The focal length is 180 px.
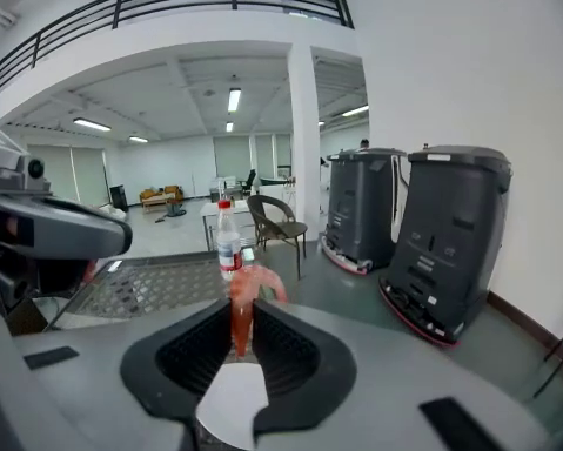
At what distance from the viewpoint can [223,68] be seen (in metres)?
1.957

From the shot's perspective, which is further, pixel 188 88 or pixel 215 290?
pixel 188 88

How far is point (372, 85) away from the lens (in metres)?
1.707

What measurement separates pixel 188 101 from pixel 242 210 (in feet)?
8.478

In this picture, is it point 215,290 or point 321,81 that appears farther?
point 321,81

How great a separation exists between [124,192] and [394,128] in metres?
7.014

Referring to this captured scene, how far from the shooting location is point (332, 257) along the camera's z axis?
1.727m

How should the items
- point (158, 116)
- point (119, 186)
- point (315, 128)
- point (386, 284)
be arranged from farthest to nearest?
point (119, 186) > point (158, 116) > point (315, 128) > point (386, 284)

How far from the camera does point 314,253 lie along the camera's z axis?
1.909 meters

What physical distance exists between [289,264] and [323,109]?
15.114 ft

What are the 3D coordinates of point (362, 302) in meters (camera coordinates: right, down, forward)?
(0.587, 0.545, 1.214)

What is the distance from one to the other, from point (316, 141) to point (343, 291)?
4.842 ft

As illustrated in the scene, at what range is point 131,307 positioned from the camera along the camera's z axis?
0.329 meters

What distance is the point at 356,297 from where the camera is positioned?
1268 mm

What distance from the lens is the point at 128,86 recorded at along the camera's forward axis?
1602 millimetres

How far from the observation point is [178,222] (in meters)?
3.673

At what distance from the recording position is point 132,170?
14.287 feet

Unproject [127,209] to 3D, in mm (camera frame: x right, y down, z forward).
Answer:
(-5230, -463, 4650)

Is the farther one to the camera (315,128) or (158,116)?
(158,116)

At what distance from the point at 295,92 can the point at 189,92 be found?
2003 mm

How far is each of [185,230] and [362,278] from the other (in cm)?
318.7

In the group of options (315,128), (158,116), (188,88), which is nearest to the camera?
(315,128)

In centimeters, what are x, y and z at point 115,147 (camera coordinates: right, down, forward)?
(-528.5, -251.3, 385.2)
